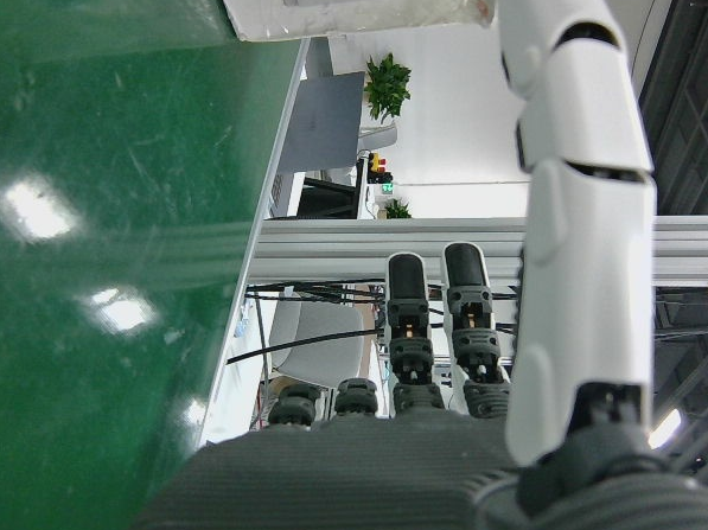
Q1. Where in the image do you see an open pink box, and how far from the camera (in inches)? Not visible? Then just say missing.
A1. missing

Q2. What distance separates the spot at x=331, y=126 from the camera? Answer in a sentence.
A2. It's roughly 49.2 inches from the lens.

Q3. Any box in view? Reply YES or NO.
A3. YES.

